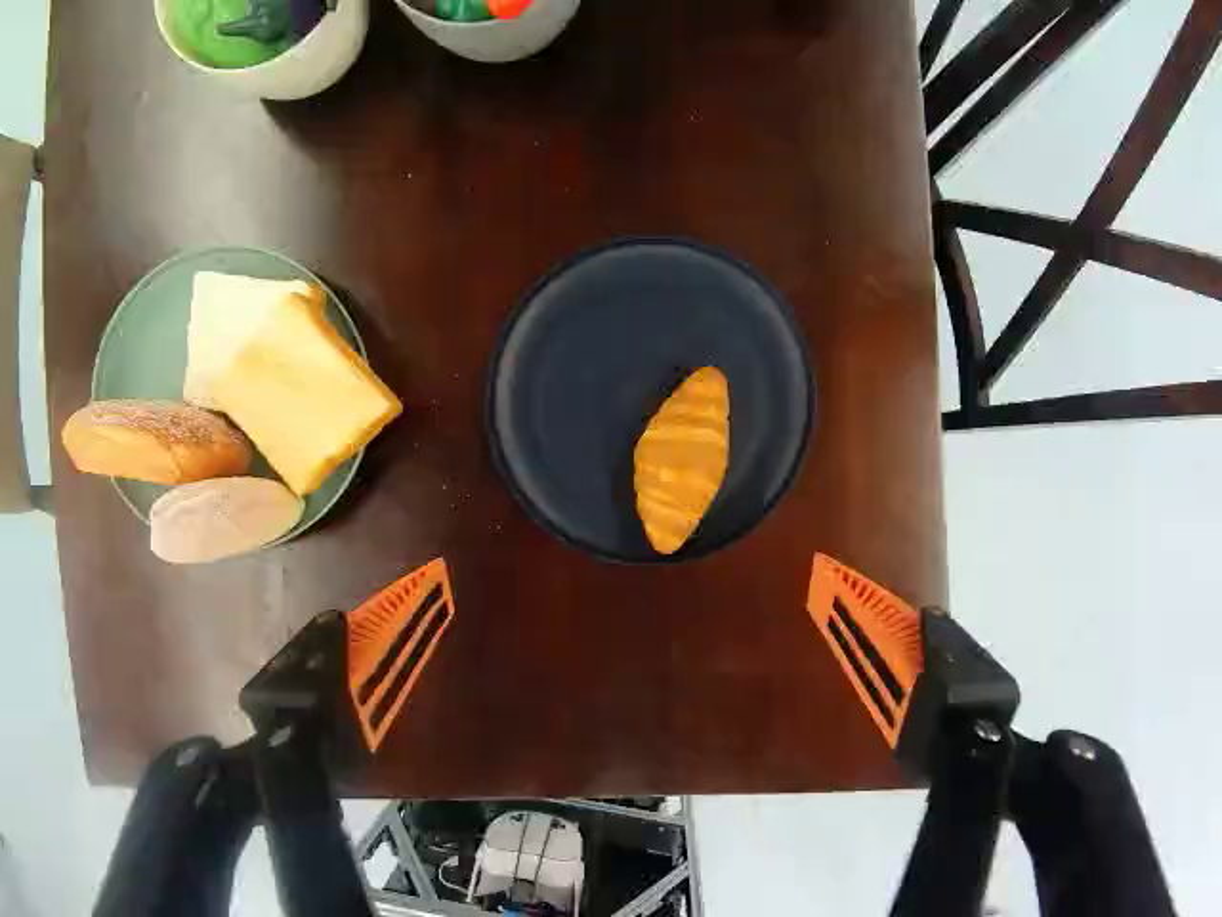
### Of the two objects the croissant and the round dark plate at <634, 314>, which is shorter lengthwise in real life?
croissant

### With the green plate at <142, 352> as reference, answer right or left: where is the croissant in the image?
right

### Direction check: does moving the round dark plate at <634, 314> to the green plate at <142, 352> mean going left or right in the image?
left

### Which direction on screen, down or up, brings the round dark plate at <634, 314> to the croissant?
down

